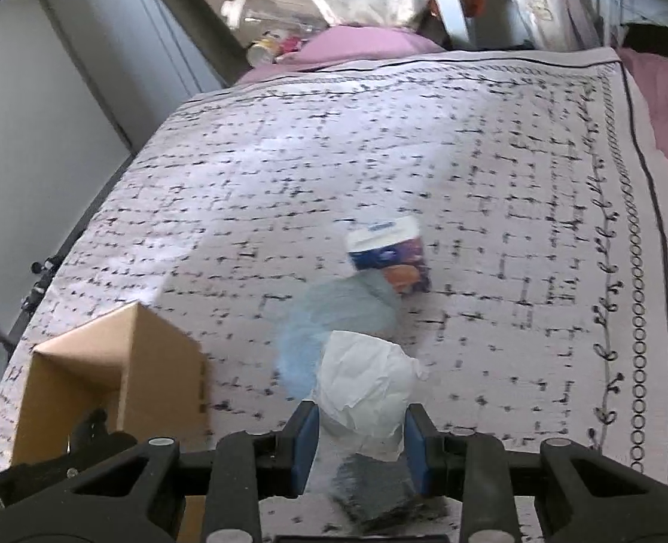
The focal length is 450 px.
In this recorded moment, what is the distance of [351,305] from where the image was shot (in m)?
0.28

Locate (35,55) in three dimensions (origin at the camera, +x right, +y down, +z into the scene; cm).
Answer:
(-110.9, -81.3, 123.3)

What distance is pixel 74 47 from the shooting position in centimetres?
135.9

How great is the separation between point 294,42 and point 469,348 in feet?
2.70

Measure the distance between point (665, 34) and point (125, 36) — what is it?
162.2 cm

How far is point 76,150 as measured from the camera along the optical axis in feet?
4.92

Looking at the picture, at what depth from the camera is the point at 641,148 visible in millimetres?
388

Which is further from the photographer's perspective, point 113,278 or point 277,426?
point 113,278

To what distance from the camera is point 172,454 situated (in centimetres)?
8.2

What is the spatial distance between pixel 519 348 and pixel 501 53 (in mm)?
462

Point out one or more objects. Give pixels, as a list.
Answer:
- crumpled white tissue (366, 383)

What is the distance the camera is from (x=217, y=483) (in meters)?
0.07

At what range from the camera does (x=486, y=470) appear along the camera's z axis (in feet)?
0.24

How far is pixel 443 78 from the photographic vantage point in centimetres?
54.9

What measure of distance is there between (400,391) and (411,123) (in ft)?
1.46

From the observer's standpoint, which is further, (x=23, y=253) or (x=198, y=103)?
(x=23, y=253)

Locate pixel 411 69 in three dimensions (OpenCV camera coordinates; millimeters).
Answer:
(107, -292, 590)

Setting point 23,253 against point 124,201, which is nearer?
point 124,201
